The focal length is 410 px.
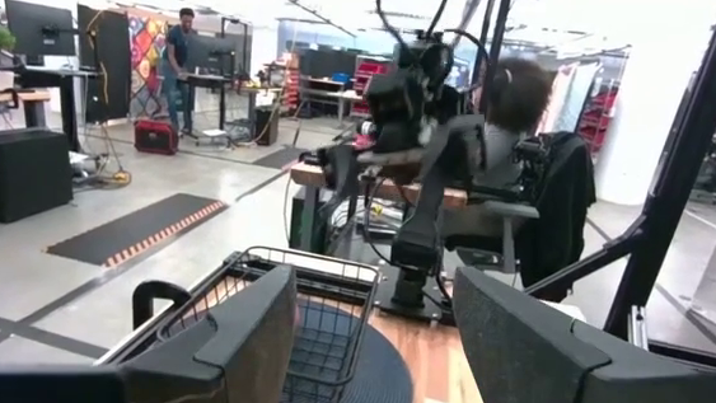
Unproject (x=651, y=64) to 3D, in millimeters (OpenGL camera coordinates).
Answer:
(3296, 1540, -4730)

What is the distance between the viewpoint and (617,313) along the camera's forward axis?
707 millimetres

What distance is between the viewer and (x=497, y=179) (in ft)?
5.895

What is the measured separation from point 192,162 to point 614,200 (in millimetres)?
5184

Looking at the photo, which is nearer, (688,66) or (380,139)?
(380,139)

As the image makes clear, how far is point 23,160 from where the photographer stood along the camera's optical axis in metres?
2.875

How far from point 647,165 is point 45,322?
579.5 cm

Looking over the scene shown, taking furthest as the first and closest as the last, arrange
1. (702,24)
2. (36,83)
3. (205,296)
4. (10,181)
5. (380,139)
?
(702,24), (36,83), (10,181), (205,296), (380,139)

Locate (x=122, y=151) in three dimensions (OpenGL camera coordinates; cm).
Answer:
(-294.2, 62.0, -504.3)

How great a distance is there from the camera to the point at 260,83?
575.8 cm

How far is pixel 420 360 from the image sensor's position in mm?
654

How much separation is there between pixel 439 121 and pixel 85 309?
2251 mm

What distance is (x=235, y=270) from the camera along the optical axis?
2.744 feet

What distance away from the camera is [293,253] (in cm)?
95.0

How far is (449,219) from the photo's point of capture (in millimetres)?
1889

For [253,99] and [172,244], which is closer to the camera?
[172,244]

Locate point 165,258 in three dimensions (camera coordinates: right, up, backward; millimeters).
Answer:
(-1268, -378, -2657)

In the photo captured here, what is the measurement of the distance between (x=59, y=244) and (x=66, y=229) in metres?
0.260

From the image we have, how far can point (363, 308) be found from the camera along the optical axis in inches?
30.22

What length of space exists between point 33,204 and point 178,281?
61.63 inches

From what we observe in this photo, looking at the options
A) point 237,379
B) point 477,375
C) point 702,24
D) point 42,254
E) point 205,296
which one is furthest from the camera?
point 702,24

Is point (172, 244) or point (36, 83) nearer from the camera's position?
point (172, 244)

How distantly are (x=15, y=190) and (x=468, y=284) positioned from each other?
3702 millimetres
